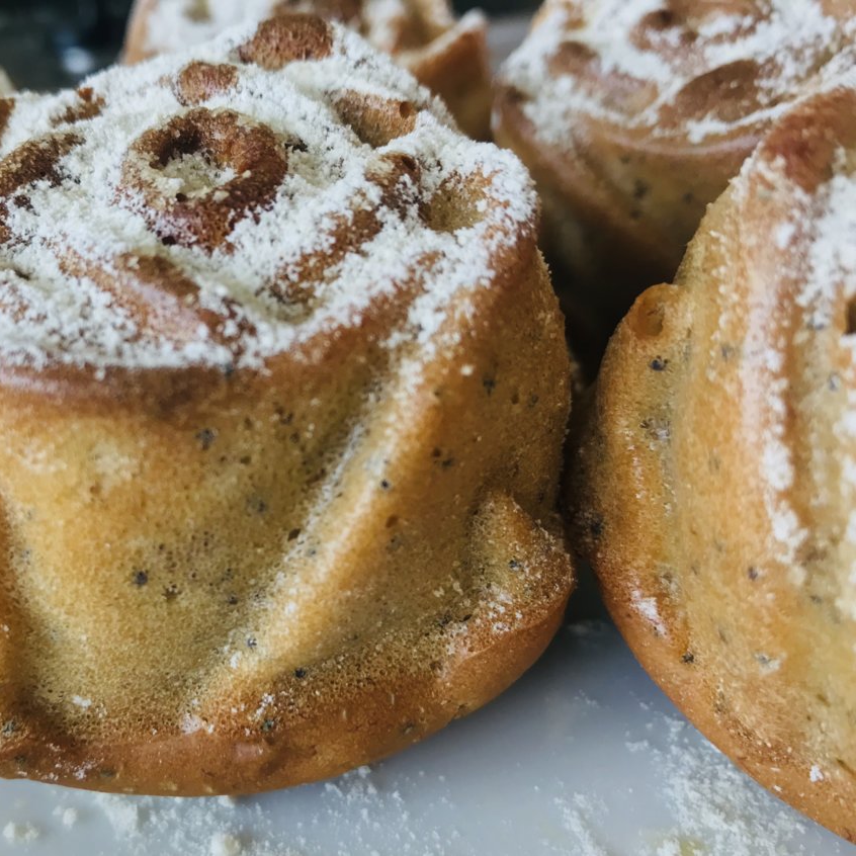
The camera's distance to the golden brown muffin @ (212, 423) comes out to 0.134 metres.
